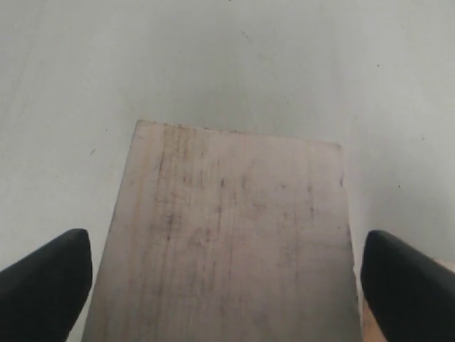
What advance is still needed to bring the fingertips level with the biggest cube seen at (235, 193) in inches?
0.3 inches
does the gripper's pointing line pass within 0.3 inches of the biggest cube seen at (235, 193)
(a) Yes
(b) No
b
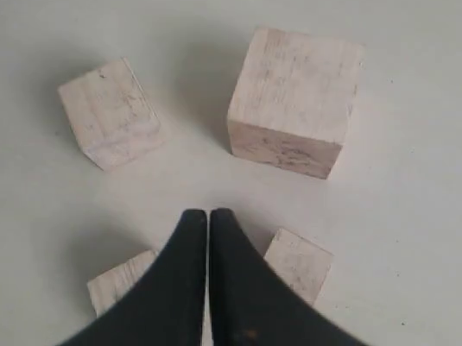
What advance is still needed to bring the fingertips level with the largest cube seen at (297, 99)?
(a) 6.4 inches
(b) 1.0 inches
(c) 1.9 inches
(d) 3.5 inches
a
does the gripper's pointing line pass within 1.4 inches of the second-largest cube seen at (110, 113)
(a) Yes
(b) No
b
